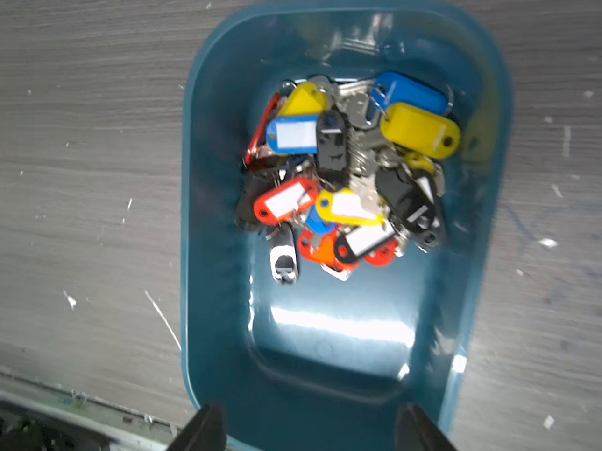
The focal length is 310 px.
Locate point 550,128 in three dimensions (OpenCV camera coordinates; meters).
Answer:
(0.146, -0.053, 0.177)

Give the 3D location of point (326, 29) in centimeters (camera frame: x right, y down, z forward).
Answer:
(1.4, -9.3, 16.3)

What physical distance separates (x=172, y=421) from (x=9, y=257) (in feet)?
0.813

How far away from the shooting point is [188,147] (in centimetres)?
18.4

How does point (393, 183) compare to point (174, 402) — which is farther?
point (174, 402)

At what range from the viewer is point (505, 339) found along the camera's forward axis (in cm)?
20.0

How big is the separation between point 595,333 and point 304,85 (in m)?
0.232

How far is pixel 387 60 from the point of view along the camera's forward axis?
0.602 feet

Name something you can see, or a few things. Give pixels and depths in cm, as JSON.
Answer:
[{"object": "keys", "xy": [340, 172], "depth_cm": 20.1}]

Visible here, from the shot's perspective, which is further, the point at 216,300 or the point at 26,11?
the point at 26,11

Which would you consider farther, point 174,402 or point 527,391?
point 174,402

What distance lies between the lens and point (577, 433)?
19.2 centimetres

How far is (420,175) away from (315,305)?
0.385 ft

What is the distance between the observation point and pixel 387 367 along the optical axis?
0.229 m

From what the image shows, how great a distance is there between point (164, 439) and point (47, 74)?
1.122 feet

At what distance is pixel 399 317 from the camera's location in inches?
8.63

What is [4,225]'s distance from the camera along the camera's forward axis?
0.358 meters

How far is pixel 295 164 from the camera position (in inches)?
8.39
